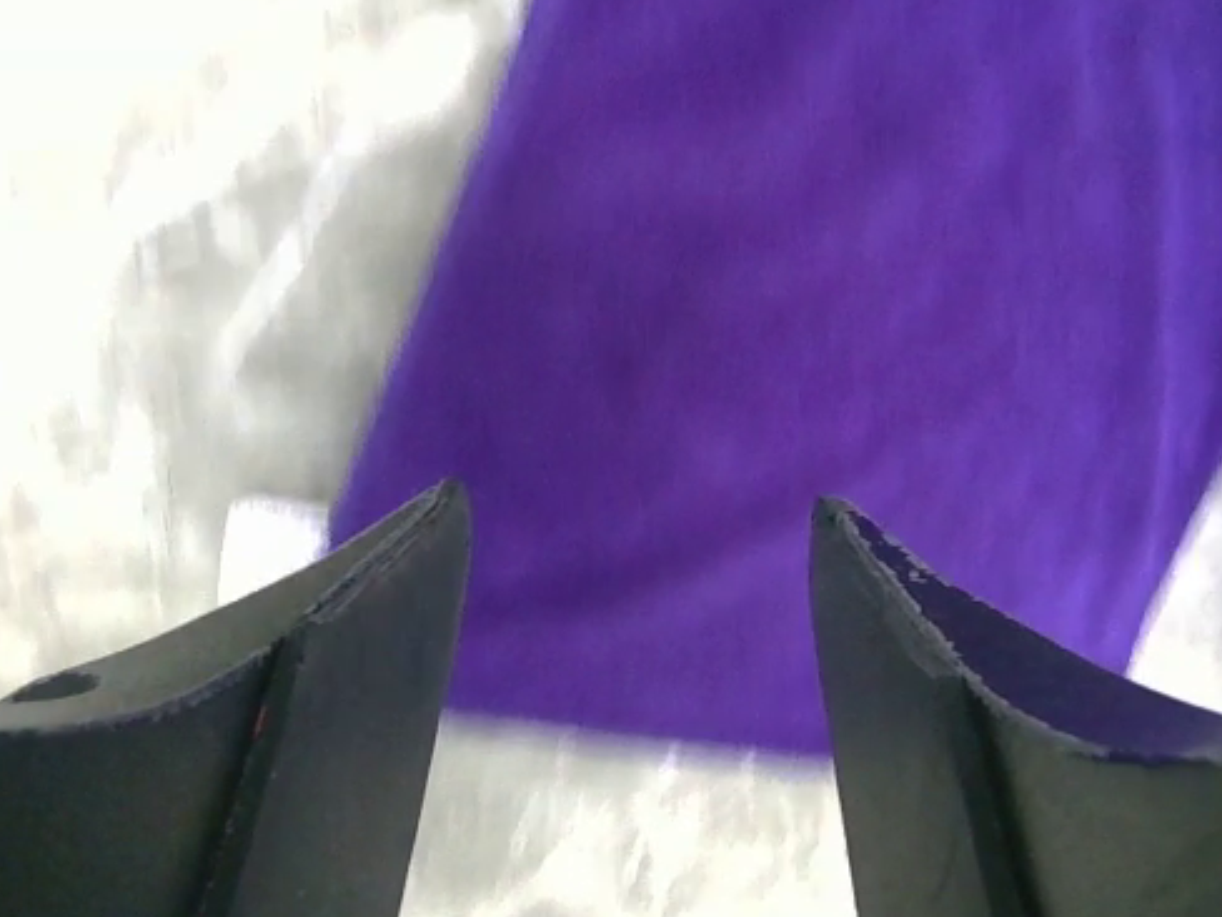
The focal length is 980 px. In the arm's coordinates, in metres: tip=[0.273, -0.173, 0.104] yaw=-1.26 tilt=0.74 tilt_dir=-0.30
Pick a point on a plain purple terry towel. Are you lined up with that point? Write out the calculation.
Plain purple terry towel: pixel (932, 116)
Spot straight below the gripper: (470, 370)
Gap right in the image ≈ 0.124 m
Gap up in the image ≈ 0.057 m
Image right, in the arm's axes = (cos(yaw), sin(yaw)) = (cos(-1.26), sin(-1.26)) = (0.306, -0.952)
Image up, in the arm's axes = (-sin(yaw), cos(yaw)) = (0.952, 0.306)
Move = gap right × image right + gap up × image up = 0.124 × (0.306, -0.952) + 0.057 × (0.952, 0.306) = (0.092, -0.101) m
Target = tip + move = (0.273, -0.173) + (0.092, -0.101) = (0.365, -0.274) m
Distance to move = √(0.092² + (-0.101)²) = 0.137 m
Lined up (within 0.02 m)? 0.137 ≥ 0.02, so no
